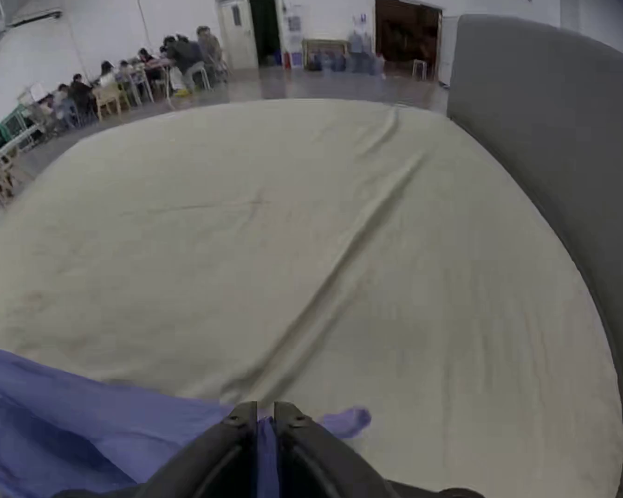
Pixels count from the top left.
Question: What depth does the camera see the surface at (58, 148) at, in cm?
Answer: 318.2 cm, roughly.

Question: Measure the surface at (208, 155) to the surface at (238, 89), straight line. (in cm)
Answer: That's roughly 420.7 cm.

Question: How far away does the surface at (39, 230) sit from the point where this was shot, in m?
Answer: I'd say 0.471 m.

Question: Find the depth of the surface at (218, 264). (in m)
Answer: Roughly 0.376 m.

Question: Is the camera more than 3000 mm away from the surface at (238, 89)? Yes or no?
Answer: Yes.

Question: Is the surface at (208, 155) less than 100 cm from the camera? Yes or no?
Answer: Yes.

